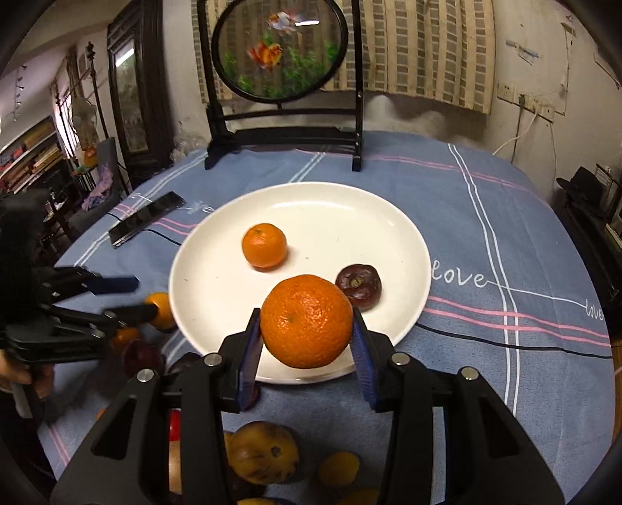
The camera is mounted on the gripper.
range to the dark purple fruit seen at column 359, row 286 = 19.5 cm
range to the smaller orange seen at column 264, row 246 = 22.6 cm
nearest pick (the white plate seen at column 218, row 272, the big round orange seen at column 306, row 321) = the big round orange
